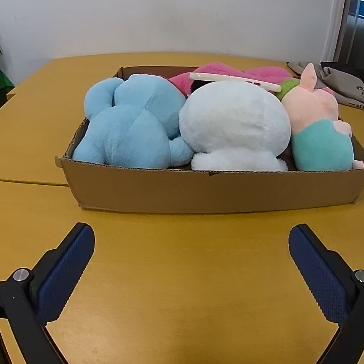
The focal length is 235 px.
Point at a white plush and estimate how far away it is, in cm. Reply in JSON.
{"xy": [233, 125], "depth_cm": 27.6}
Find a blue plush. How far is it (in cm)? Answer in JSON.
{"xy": [129, 125], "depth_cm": 29.1}
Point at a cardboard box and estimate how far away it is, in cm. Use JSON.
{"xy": [214, 191], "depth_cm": 27.1}
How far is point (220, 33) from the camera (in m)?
0.91
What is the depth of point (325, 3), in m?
0.79
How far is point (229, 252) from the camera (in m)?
0.26
